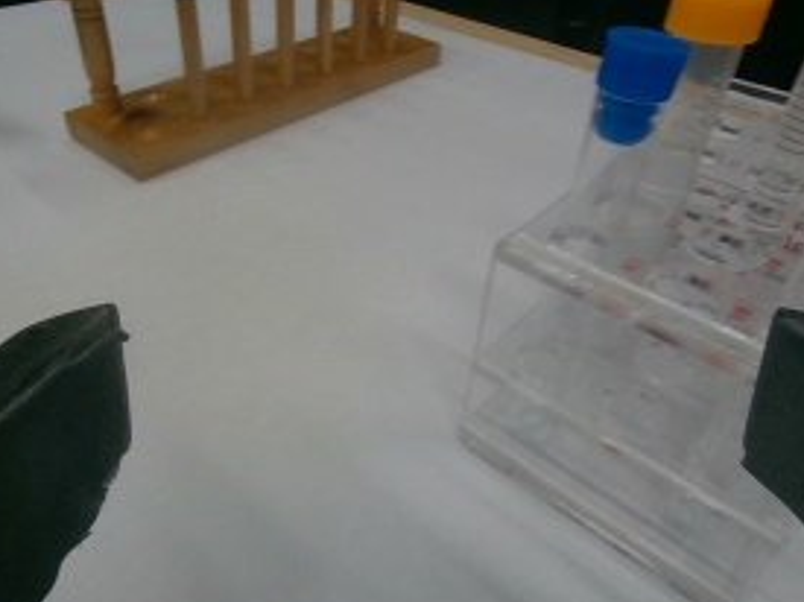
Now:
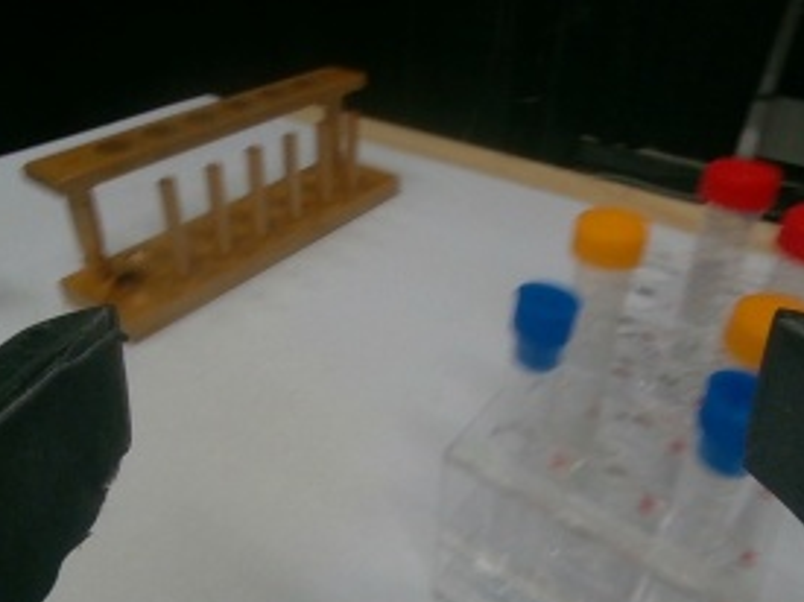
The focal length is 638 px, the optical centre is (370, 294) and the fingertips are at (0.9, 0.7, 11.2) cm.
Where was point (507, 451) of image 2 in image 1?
[571, 253]
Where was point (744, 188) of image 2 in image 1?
out of view
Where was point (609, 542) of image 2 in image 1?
[694, 345]
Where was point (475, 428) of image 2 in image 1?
[533, 227]
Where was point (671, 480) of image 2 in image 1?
[767, 295]
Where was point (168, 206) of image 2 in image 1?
[186, 40]
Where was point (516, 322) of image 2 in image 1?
[599, 81]
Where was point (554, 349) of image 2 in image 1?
[649, 110]
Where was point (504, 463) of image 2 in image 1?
[567, 263]
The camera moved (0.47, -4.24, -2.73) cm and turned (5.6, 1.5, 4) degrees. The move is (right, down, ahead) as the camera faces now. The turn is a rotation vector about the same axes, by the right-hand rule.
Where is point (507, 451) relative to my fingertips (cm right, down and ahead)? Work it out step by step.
In image 1: (571, 253)
Lens distortion: small
Corrected for the turn = (571, 253) rotated by (-5.6, -1.5, -4) degrees = (551, 302)
Shift in y = 302 − 451 = -149 px
Pixels from centre = 302 − 294 = 8 px
Depth = (focal length × move down − pixels from centre × move ahead) ÷ shift = (638 × (-4.24) − 8 × (-2.73)) ÷ (-149) = (-2705.12 − (-21.84)) ÷ (-149) = -2683.28 ÷ (-149) = 18.0 cm
Right of the camera = (x − centre x) × depth ÷ focal length = (507 − 370) × 18.0 ÷ 638 = 3.9 cm
Down from the camera = (y − centre y) × depth ÷ focal length = (451 − 294) × 18.0 ÷ 638 = 4.4 cm
From the fingertips = (right, down, depth) − fingertips = (3.9, 4.4, 18.0) − (0.9, 0.7, 11.2) = (3.0, 3.7, 6.8) cm
Between the fingers? no
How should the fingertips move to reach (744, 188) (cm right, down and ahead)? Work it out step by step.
In image 1: out of view, so can't triangulate
Depth by eye ≈ 19.6 cm
Right of the camera = (x − centre x) × depth ÷ focal length = (744 − 370) × 19.6 ÷ 638 = 11.5 cm
Down from the camera = (y − centre y) × depth ÷ focal length = (188 − 294) × 19.6 ÷ 638 = -3.3 cm
From the fingertips = (right, down, depth) − fingertips = (11.5, -3.3, 19.6) − (0.9, 0.7, 11.2) = (10.6, -4.0, 8.4) cm
Between the fingers? no
